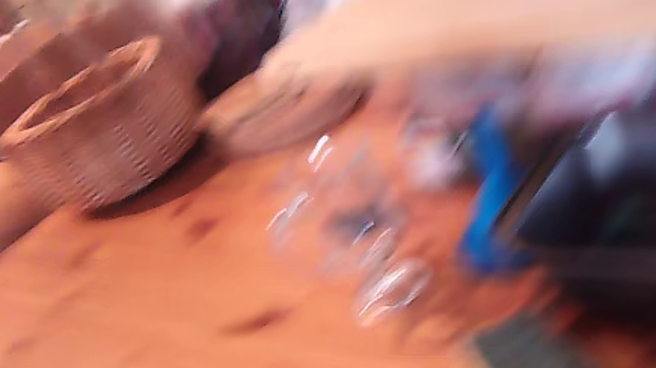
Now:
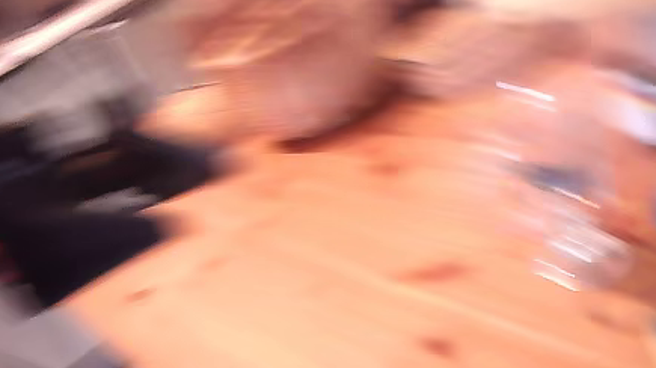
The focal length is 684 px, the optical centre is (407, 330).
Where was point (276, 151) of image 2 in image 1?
[80, 221]
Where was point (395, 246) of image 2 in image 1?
[214, 301]
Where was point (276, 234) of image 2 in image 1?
[88, 305]
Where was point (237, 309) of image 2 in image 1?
out of view
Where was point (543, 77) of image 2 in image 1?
[336, 128]
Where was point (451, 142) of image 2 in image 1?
[258, 195]
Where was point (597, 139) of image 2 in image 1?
[390, 181]
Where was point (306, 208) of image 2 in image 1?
[118, 275]
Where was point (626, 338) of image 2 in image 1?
[434, 356]
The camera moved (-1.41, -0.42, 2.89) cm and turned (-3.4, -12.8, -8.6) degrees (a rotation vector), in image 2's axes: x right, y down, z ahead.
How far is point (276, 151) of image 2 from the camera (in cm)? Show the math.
In image 1: (80, 221)
Lens distortion: small
Without the rotation = (80, 221) rotated by (3.4, 12.8, 8.6) degrees = (270, 154)
Shift in x = 270 - 276 = -6 px, too small to triangulate
Depth ≈ 90.7 cm
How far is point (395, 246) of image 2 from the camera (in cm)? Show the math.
In image 1: (214, 301)
Lens distortion: small
Without the rotation = (214, 301) rotated by (3.4, 12.8, 8.6) degrees = (380, 245)
Shift in x = 380 - 395 = -15 px
Pixels from centre = 380 - 407 = -27 px
Depth = (focal length · move right - pixels from centre · move ahead) / shift = (684 · (-1.41) - (-27) · 2.89) / (-15) = (-964.44 - (-78.03)) / (-15) = -886.41 / (-15) = 59.1 cm
